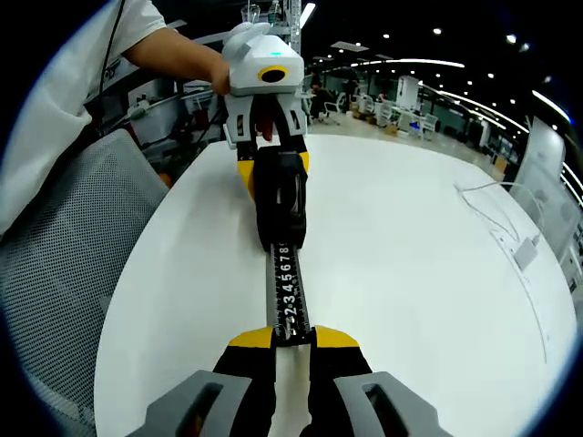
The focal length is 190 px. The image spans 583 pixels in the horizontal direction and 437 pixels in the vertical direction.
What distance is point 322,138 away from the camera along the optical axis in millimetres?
488

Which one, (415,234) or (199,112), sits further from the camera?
(199,112)

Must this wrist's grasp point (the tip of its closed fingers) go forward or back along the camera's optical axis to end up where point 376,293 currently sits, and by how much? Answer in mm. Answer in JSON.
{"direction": "forward", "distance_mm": 27}

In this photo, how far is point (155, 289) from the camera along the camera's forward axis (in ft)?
0.474

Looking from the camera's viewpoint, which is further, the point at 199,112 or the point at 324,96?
the point at 324,96

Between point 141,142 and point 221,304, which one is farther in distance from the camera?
point 141,142

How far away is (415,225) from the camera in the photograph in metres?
0.218

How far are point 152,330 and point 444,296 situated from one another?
27.5cm

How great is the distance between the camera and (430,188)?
30.0 centimetres

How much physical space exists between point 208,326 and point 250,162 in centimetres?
16.3

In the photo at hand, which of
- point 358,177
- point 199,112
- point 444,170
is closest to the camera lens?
point 358,177

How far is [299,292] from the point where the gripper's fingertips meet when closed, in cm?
2.0

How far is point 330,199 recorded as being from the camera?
0.818 ft

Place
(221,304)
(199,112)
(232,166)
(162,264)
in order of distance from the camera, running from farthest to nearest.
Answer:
(199,112) → (232,166) → (162,264) → (221,304)

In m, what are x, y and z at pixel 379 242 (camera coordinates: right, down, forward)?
(0.093, 0.012, 0.196)

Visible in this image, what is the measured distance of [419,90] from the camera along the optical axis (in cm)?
320.9

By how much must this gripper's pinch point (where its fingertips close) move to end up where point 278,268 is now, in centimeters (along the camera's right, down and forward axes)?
(-1.6, -3.3, 2.6)

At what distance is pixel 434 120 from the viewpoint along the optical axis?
3.135m

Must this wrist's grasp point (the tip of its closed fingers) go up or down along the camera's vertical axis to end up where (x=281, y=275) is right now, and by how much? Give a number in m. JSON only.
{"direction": "up", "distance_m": 0.028}

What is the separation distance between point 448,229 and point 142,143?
157.7 cm

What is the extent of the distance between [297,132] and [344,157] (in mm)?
187

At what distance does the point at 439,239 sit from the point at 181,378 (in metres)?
0.309

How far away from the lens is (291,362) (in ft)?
0.368

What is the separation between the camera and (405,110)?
3.197m

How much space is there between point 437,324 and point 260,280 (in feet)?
0.551

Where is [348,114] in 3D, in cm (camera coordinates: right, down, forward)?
(138.5, -297.4, 410.4)

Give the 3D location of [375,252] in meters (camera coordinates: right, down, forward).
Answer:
(0.084, 0.022, 0.186)
